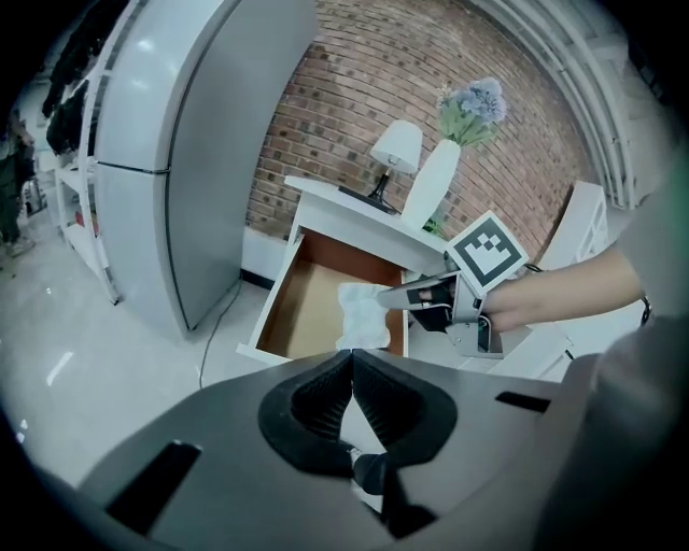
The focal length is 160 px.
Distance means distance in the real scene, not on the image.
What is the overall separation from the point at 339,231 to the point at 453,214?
33.70 inches

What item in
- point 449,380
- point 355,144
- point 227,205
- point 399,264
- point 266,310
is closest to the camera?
point 449,380

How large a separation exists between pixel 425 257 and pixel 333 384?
357 millimetres

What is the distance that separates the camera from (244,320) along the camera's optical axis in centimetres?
77.4

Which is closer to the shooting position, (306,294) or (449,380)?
(449,380)

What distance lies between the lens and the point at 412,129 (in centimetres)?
48.8

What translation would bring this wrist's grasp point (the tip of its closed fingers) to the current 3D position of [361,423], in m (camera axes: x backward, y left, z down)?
(-0.429, -0.054, 0.574)

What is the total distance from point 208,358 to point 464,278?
901mm

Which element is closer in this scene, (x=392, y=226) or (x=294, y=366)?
(x=294, y=366)

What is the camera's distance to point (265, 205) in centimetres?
81.9

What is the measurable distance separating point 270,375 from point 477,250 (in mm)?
197

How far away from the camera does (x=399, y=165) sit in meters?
0.61

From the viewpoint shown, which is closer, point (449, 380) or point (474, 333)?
point (449, 380)

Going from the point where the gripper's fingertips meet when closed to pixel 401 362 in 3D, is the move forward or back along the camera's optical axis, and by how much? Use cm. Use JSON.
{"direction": "back", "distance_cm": 2.5}

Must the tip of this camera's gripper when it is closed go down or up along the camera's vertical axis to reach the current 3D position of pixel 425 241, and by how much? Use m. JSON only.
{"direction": "up", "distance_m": 0.116}

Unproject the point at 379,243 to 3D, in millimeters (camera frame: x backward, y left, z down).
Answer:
(-356, -74, -68)

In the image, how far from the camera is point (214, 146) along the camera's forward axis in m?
0.35

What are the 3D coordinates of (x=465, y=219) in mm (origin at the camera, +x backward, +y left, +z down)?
(-844, -732, -339)

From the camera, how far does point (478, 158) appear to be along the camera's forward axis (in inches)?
25.94

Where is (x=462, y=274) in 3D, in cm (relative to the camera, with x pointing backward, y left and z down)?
(-14.7, -12.0, 0.1)

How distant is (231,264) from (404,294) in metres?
0.95

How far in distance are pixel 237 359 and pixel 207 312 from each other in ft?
0.97

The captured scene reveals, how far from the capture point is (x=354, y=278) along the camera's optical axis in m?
0.50

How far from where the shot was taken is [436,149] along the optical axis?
0.28 meters

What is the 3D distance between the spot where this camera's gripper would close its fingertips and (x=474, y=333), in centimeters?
14.1

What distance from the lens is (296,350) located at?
0.33m

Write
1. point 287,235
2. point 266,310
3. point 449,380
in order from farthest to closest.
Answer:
1. point 287,235
2. point 266,310
3. point 449,380
